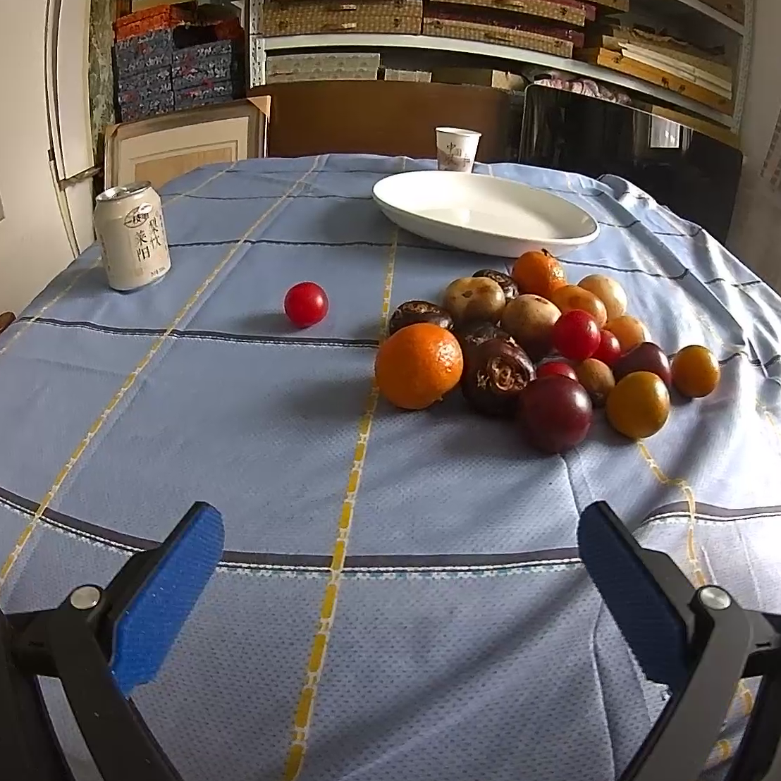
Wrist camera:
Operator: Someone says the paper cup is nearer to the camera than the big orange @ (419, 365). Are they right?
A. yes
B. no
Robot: B
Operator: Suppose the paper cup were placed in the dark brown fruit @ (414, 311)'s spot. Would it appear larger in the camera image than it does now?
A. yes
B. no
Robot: A
